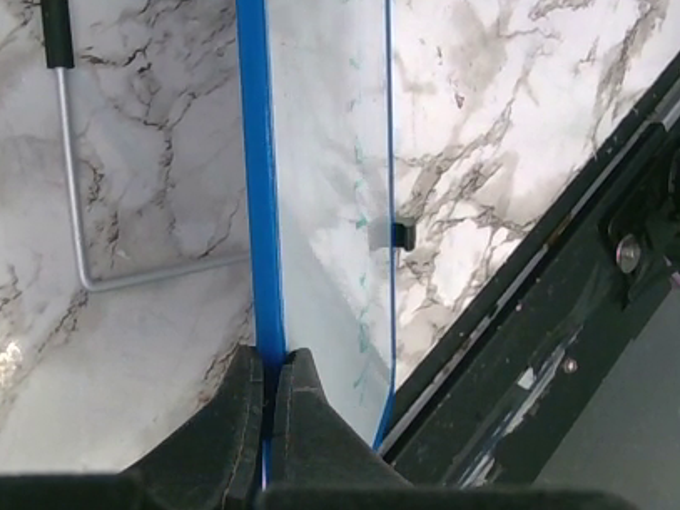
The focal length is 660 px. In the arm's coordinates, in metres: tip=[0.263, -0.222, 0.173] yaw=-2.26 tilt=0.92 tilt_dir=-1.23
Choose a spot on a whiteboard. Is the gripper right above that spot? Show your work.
Whiteboard: at (319, 39)
Going straight down, the gripper lands at: (88, 288)
Error right in the image ≈ 0.026 m
Error up in the image ≈ 0.078 m
Image right, in the arm's axes = (cos(yaw), sin(yaw)) = (cos(-2.26), sin(-2.26)) = (-0.636, -0.772)
Image up, in the arm's axes = (-sin(yaw), cos(yaw)) = (0.772, -0.636)
Move = error right × image right + error up × image up = 0.026 × (-0.636, -0.772) + 0.078 × (0.772, -0.636) = (0.044, -0.070) m
Goal = tip + move = (0.263, -0.222) + (0.044, -0.070) = (0.307, -0.292) m
Distance to move = √(0.044² + (-0.070)²) = 0.083 m
Lined up (within 0.02 m)? 0.083 ≥ 0.02, so no
